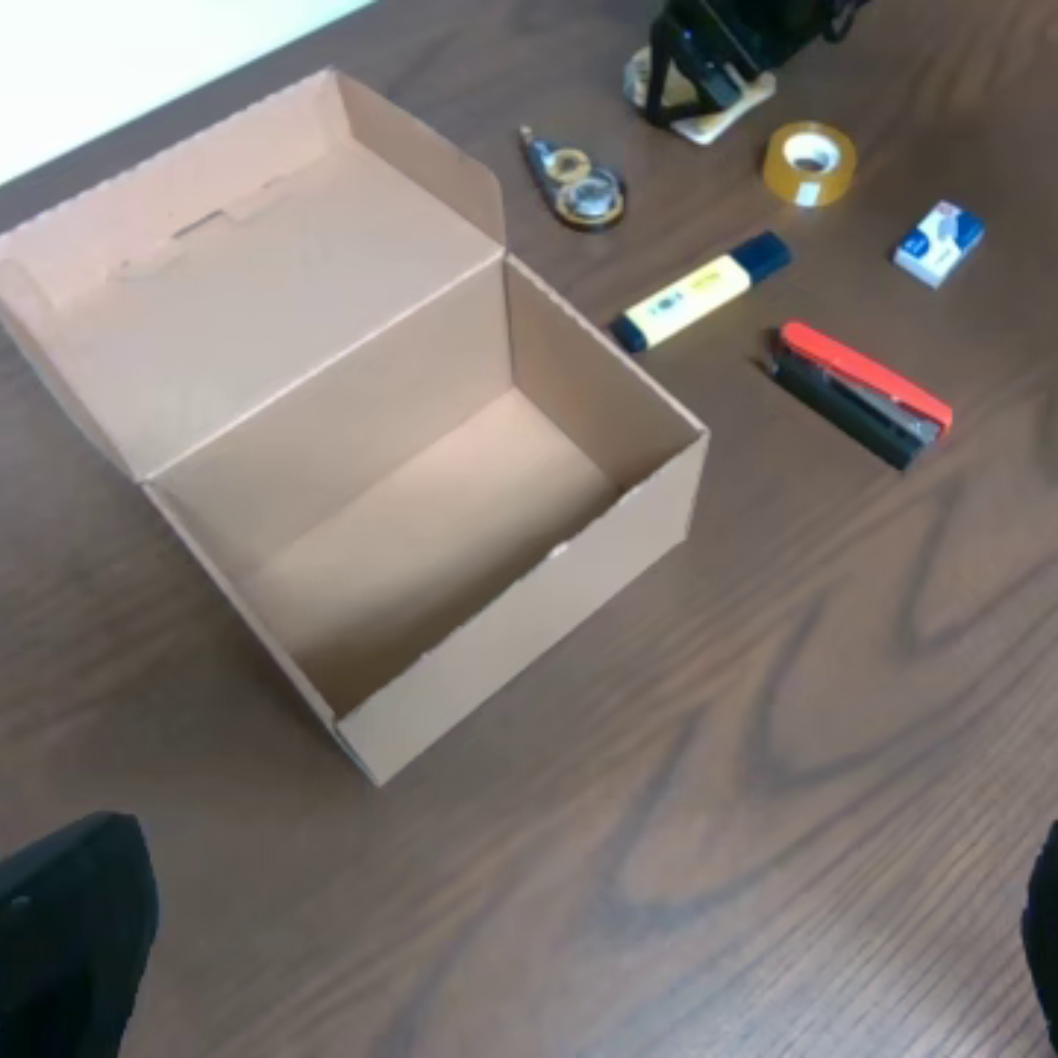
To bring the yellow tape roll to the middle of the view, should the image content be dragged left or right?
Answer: left
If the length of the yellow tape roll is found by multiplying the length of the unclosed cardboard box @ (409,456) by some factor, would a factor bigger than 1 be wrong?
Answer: yes
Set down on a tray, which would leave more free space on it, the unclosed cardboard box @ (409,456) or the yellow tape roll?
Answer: the yellow tape roll
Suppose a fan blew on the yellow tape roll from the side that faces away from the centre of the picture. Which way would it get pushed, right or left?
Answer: left
